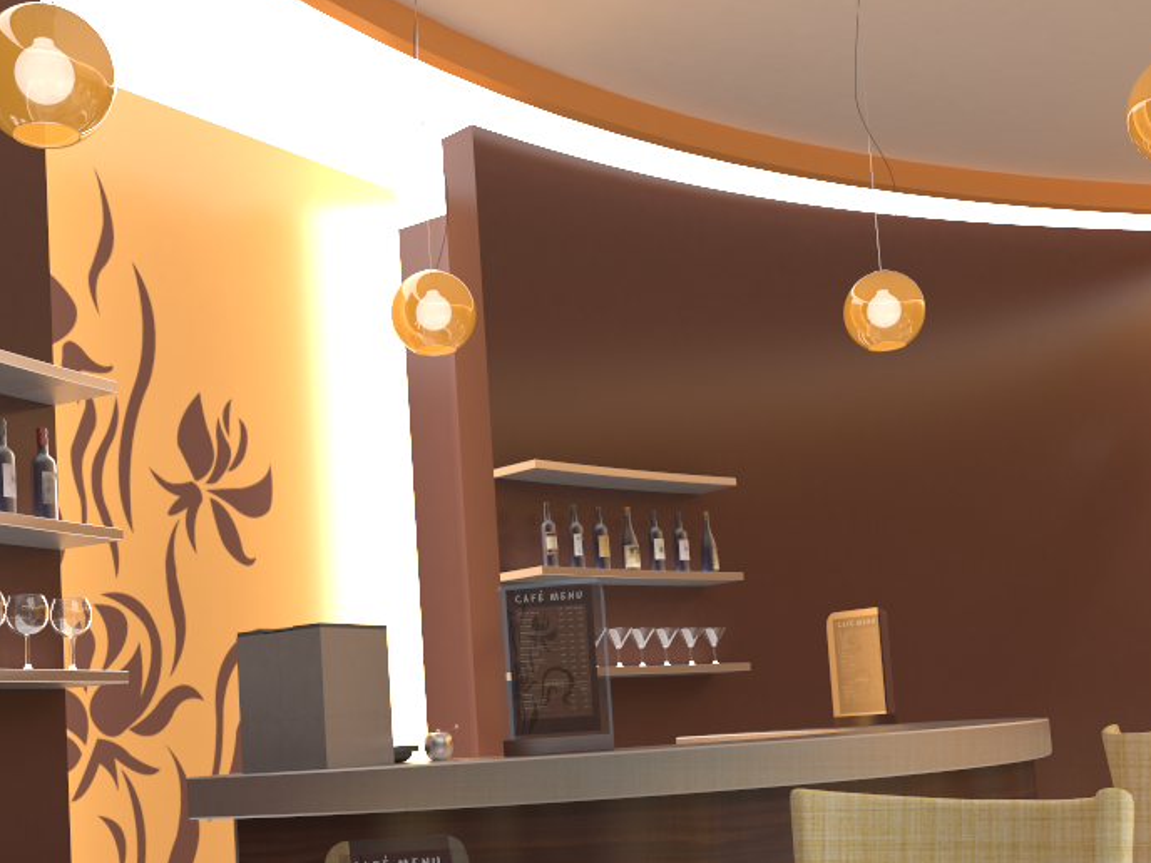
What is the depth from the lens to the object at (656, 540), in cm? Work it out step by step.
Opposite edges: (655, 512), (658, 570)
Physical span across the view: about 26.8 cm
Span in pixels = sqrt((658 - 655)^2 + (570 - 512)^2) = 58 px
Focal length: about 1480 px
Distance from the camera = focal length * physical span / span in pixels = 1480 * 26.8 / 58 = 683.9 cm
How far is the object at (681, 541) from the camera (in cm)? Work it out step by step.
Opposite edges: (678, 512), (682, 571)
Physical span across the view: about 27.5 cm
Span in pixels = sqrt((682 - 678)^2 + (571 - 512)^2) = 59 px
Distance from the camera = focal length * physical span / span in pixels = 1480 * 27.5 / 59 = 689.8 cm
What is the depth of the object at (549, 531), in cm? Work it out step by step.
Opposite edges: (547, 502), (551, 567)
Physical span across the view: about 27.7 cm
Span in pixels = sqrt((551 - 547)^2 + (567 - 502)^2) = 65 px
Distance from the camera = focal length * physical span / span in pixels = 1480 * 27.7 / 65 = 630.7 cm
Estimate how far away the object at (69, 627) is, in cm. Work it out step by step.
Opposite edges: (71, 596), (71, 670)
Physical span across the view: about 21.6 cm
Span in pixels = 670 - 596 = 74 px
Distance from the camera = focal length * physical span / span in pixels = 1480 * 21.6 / 74 = 432.0 cm
